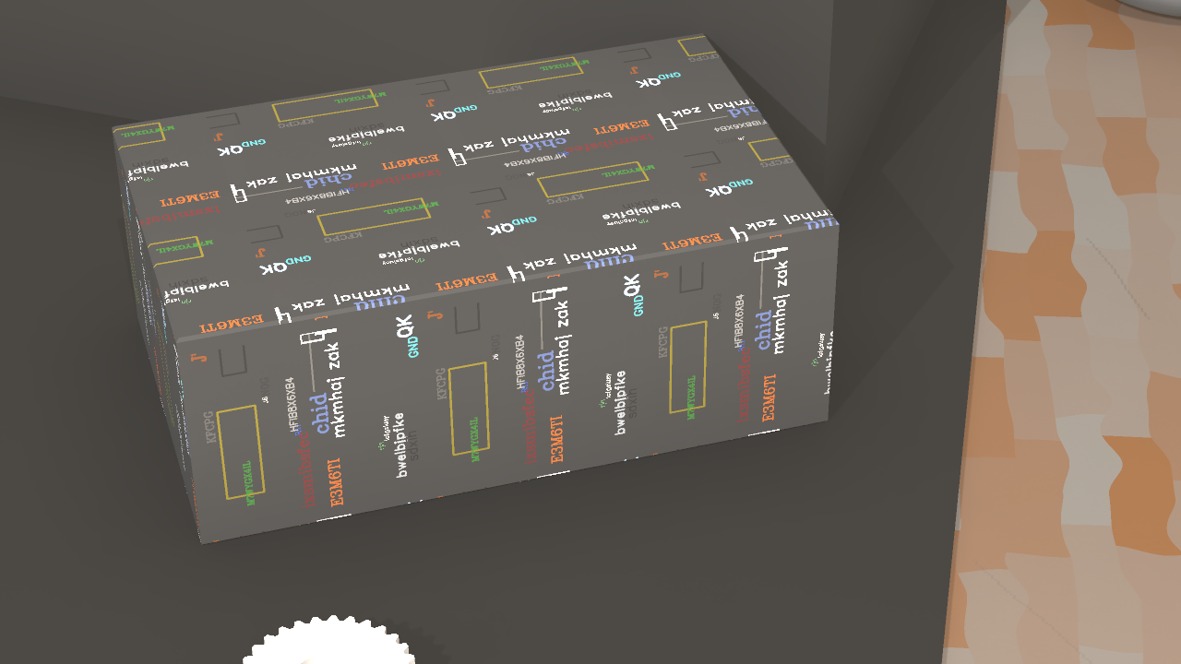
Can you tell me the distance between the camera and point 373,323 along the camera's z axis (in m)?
0.604

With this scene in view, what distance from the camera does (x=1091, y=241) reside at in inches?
29.04

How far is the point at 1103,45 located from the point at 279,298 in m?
0.343

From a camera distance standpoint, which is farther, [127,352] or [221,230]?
[127,352]

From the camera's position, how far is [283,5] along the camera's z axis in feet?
2.460

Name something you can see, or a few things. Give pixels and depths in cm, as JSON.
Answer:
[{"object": "box", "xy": [472, 281], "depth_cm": 60.8}]

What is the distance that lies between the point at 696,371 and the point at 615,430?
0.025m

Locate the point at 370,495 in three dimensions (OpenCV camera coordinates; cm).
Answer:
(-5.5, 4.1, 63.3)

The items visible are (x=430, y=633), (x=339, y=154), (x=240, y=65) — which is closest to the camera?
(x=430, y=633)

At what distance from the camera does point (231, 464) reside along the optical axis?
61.5 centimetres

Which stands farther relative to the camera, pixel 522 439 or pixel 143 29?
pixel 143 29

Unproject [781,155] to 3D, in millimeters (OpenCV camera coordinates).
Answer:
(49, -45, 654)

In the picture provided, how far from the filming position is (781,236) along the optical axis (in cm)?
62.5

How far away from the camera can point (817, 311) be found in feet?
2.107

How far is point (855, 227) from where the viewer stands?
2.429 feet

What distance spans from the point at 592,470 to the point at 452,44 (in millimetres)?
154

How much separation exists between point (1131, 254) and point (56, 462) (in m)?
0.308

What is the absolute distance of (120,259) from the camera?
2.394 ft
